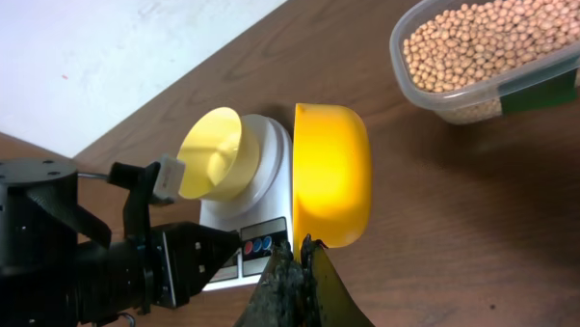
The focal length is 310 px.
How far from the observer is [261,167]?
37.2 centimetres

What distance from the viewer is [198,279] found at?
276 millimetres

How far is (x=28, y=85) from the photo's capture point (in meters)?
0.72

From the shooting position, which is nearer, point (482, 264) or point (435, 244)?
point (482, 264)

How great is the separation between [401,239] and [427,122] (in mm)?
119

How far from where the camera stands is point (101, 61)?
67.2cm

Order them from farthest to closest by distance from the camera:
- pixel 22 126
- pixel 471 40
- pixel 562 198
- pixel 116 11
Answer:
pixel 22 126 → pixel 116 11 → pixel 471 40 → pixel 562 198

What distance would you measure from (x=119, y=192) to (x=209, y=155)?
0.36 m

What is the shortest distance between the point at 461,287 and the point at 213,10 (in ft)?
1.91

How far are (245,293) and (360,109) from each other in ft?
0.83

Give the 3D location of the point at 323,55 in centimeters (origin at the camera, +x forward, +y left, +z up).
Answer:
(44.8, -4.8, 15.6)

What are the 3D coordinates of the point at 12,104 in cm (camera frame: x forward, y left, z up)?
(77.4, 69.9, 14.8)

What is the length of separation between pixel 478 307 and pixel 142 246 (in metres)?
0.26

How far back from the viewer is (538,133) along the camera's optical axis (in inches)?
9.83

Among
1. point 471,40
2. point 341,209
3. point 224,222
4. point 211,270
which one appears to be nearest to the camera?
point 341,209

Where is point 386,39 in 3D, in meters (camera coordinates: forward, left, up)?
(0.388, -0.121, 0.156)

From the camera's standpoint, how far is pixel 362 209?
11.3 cm

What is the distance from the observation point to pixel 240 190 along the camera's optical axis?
36.9cm

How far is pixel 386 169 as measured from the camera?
0.32 meters

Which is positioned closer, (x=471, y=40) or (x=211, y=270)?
(x=471, y=40)

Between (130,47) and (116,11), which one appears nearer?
(116,11)

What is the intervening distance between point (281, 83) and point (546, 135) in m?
0.34

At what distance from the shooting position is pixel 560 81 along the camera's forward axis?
220mm
